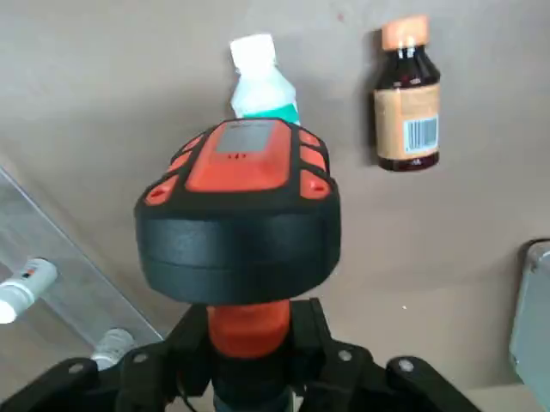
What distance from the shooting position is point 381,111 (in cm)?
23.4

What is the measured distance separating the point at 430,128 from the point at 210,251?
0.20 meters

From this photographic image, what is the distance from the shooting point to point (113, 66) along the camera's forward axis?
247 mm

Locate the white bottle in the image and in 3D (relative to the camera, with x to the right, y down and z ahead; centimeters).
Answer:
(260, 84), at (-1.1, -8.2, 21.9)

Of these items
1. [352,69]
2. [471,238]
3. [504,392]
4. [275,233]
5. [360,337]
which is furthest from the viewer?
[504,392]

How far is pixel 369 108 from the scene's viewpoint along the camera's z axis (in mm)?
260

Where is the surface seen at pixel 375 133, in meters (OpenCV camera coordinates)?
(0.079, -0.062, 0.268)

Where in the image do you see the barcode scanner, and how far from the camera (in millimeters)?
(240, 212), 77 millimeters

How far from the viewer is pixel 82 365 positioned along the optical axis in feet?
0.31

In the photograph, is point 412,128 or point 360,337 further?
point 360,337

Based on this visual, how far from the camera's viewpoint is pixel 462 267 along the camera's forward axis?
1.062 ft

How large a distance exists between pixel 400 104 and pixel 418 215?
0.12 metres

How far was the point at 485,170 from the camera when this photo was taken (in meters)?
0.28

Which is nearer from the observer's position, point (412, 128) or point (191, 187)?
point (191, 187)

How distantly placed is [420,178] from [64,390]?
27.7 centimetres

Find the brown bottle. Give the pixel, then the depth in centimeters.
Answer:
(407, 101), 21.9 centimeters

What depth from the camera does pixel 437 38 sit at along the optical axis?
23.8 centimetres

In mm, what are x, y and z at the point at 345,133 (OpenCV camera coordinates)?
(55, -62, 268)

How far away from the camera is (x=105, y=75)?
24.9cm
